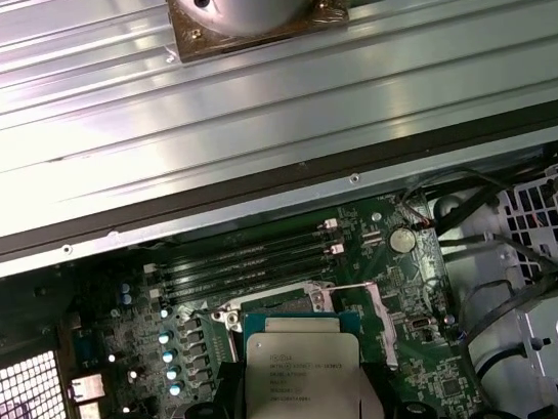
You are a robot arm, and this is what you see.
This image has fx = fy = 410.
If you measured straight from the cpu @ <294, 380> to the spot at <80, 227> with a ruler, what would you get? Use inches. 4.7
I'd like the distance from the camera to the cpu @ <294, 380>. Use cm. 15.0
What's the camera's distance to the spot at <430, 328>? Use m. 0.322
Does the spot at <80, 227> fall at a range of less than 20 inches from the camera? yes
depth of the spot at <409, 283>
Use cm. 32.7
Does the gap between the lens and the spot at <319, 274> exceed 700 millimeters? no
